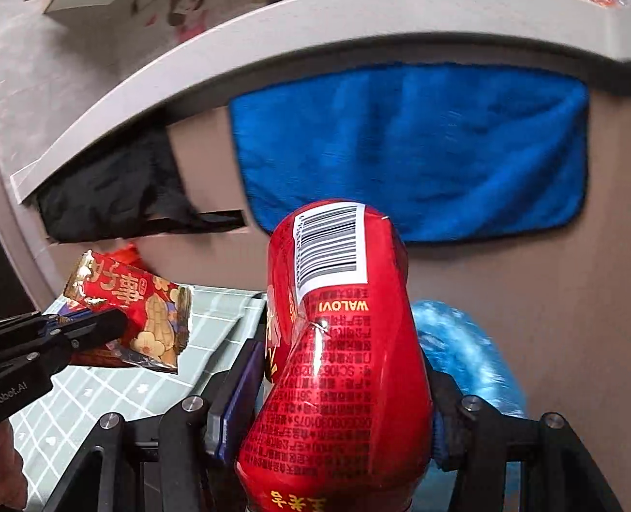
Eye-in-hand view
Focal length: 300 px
1. the surface at [166, 184] vs the surface at [497, 194], which is further away
the surface at [166, 184]
2. depth from camera for the surface at [296, 237]
98 millimetres
3. Depth of the surface at [396, 37] from the viewer?
186 millimetres
4. Tell me how far it is between the surface at [497, 194] and the surface at [431, 148].
73 millimetres
